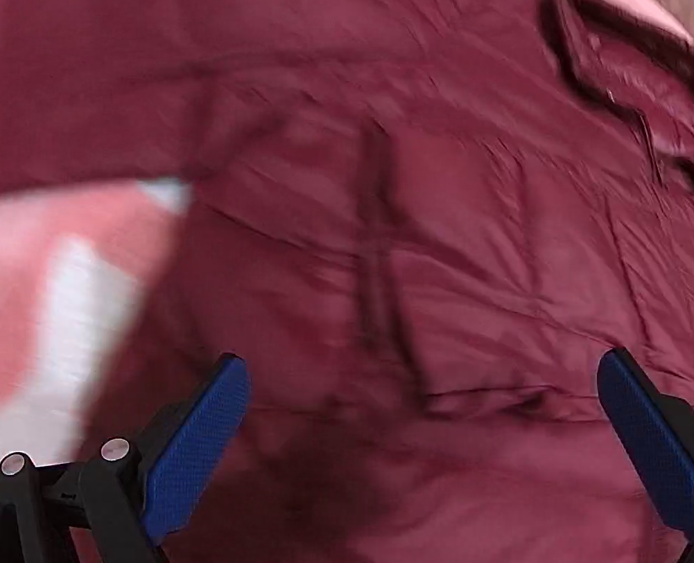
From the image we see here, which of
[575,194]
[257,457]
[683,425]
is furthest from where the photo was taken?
[575,194]

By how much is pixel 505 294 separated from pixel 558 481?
0.08 metres

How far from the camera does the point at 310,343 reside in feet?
0.49

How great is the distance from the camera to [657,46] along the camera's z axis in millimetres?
256

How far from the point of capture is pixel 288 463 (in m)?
0.13

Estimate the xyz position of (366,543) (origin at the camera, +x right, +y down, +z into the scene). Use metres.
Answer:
(0.002, 0.088, 0.125)

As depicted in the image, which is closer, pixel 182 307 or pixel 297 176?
pixel 182 307

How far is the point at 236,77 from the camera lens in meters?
0.17

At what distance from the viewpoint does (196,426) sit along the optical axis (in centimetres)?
8.9

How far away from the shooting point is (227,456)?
0.426 ft

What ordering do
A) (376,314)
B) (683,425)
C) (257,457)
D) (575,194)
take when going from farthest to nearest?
(575,194)
(376,314)
(257,457)
(683,425)

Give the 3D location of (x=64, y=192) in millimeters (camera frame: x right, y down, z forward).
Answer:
(-123, -33, 153)

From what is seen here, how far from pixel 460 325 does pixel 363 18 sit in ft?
0.56

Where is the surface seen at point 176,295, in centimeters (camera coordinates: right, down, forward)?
(-6.2, 0.6, 14.7)

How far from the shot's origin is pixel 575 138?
225 millimetres

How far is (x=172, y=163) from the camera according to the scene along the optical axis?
0.529ft

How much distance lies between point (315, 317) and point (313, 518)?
0.233 feet

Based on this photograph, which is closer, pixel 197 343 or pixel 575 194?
pixel 197 343

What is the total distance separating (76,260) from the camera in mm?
147

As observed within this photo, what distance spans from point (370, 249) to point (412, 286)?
0.02 m

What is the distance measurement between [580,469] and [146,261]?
194 mm

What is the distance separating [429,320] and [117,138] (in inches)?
5.95

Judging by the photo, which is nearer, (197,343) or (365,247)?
(197,343)
